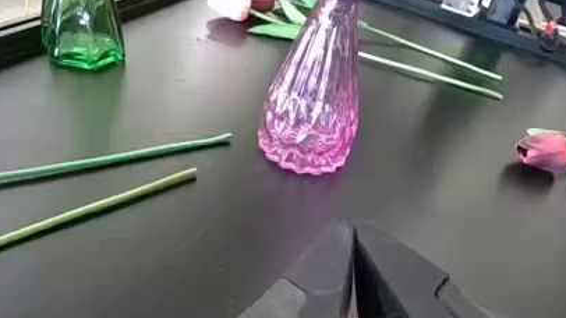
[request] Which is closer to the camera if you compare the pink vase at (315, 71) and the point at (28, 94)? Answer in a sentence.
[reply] Of the two, the pink vase at (315, 71) and the point at (28, 94), the one nearest the camera is the pink vase at (315, 71).
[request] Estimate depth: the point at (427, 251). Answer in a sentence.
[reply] The point at (427, 251) appears at a camera distance of 269 millimeters.
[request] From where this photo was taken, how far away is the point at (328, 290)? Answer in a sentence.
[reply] The camera sees the point at (328, 290) at a depth of 69 millimeters.
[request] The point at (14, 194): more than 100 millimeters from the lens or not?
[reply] yep
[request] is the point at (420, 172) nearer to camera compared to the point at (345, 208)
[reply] nope
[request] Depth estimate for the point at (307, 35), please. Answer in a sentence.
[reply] Seen from the camera, the point at (307, 35) lies at a depth of 288 millimeters.
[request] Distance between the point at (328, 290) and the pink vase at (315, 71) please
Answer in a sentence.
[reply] distance from the point at (328, 290) to the pink vase at (315, 71) is roughly 234 millimeters
